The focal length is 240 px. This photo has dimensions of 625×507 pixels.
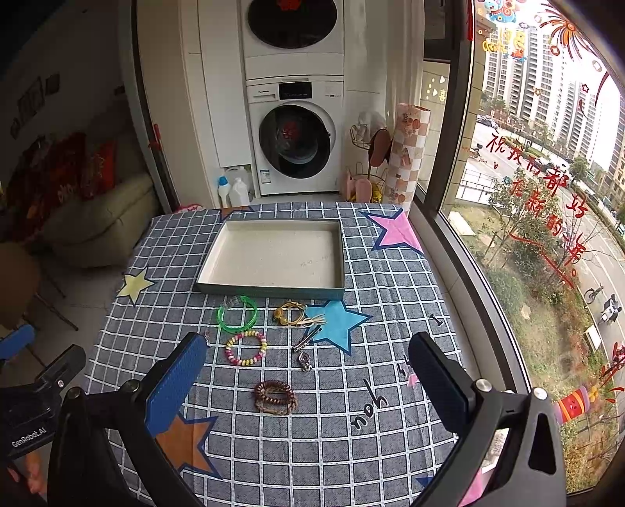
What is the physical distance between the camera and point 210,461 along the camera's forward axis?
9.77 inches

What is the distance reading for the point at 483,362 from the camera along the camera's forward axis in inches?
31.14

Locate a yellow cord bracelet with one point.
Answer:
[291, 313]

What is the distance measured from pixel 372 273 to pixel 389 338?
0.497 feet

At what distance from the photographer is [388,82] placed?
1.085m

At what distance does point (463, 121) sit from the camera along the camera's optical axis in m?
0.848

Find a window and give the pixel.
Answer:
[547, 195]

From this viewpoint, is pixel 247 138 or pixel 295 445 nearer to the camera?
pixel 295 445

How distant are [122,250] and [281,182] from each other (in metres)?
1.163

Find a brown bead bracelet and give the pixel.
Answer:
[274, 396]

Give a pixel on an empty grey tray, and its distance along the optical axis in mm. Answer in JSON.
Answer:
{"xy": [270, 291], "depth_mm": 445}

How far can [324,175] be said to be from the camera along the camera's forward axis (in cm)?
161.6

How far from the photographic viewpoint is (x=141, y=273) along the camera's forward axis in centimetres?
51.3

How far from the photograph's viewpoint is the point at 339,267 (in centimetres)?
50.3

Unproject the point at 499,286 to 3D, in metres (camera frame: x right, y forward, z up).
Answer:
(0.898, 0.845, -0.094)

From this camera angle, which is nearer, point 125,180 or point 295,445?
point 295,445

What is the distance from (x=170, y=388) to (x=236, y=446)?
299mm

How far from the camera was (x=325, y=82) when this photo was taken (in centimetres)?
112.5

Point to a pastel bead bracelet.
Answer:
[246,347]

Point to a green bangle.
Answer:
(237, 314)

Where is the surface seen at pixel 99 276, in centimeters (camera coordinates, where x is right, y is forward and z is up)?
(-145.6, 123.0, -7.4)

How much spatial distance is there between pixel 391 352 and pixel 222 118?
1586 millimetres
